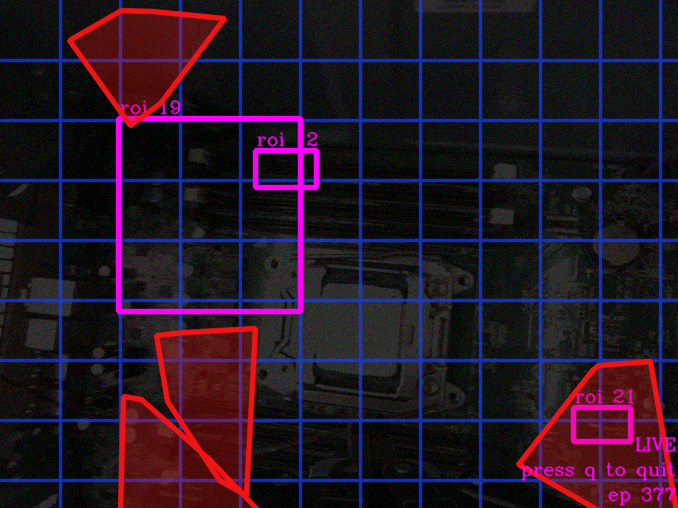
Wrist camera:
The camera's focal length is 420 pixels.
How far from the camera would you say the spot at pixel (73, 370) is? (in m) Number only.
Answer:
0.216
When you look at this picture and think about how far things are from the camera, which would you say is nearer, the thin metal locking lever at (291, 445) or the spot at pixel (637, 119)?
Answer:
spot at pixel (637, 119)
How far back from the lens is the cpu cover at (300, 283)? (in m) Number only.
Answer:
0.208
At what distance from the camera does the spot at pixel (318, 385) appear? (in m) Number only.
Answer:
0.203
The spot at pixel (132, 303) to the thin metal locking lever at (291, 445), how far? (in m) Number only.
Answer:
0.108
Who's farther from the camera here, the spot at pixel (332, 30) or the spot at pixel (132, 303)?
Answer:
spot at pixel (132, 303)
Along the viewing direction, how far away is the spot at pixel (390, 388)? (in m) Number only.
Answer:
0.199
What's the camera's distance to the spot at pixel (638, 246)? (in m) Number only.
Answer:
0.188
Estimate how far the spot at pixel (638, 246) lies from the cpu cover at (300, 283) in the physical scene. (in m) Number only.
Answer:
0.157
